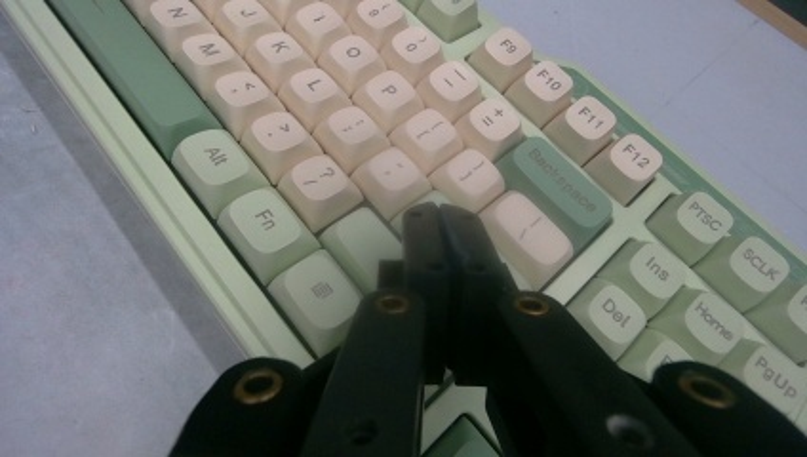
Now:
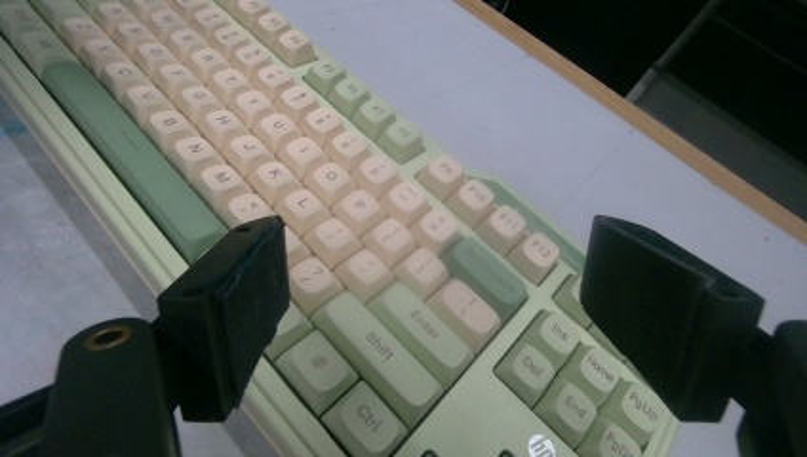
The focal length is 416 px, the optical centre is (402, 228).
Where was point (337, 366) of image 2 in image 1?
[345, 298]
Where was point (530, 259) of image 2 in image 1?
[619, 170]
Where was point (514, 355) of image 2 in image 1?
[591, 295]
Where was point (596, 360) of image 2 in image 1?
[708, 310]
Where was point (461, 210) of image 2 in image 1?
[526, 102]
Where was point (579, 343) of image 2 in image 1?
[683, 286]
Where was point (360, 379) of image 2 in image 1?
hidden
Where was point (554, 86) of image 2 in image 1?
out of view
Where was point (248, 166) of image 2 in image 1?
[245, 38]
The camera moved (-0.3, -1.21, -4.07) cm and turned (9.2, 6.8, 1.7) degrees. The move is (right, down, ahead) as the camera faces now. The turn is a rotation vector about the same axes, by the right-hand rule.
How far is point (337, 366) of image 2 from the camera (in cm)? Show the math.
Match in image 1: (345, 298)
Lens distortion: small
Without the rotation = (345, 298) rotated by (-9.2, -6.8, -1.7) degrees = (293, 374)
Disparity in x = 293 − 337 = -44 px
Pixels from centre = 293 − 402 = -109 px
Depth = (focal length × move right − pixels from centre × move ahead) ÷ disparity = (416 × (-0.3) − (-109) × (-4.07)) ÷ (-44) = (-124.8 − 443.63) ÷ (-44) = -568.43 ÷ (-44) = 12.9 cm
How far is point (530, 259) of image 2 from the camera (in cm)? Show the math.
Match in image 1: (619, 170)
Lens distortion: small
Without the rotation = (619, 170) rotated by (-9.2, -6.8, -1.7) degrees = (557, 233)
Disparity in x = 557 − 530 = 27 px
Pixels from centre = 557 − 402 = 155 px
Depth = (focal length × move right − pixels from centre × move ahead) ÷ disparity = (416 × (-0.3) − 155 × (-4.07)) ÷ 27 = (-124.8 − (-630.85)) ÷ 27 = 506.05 ÷ 27 = 18.7 cm
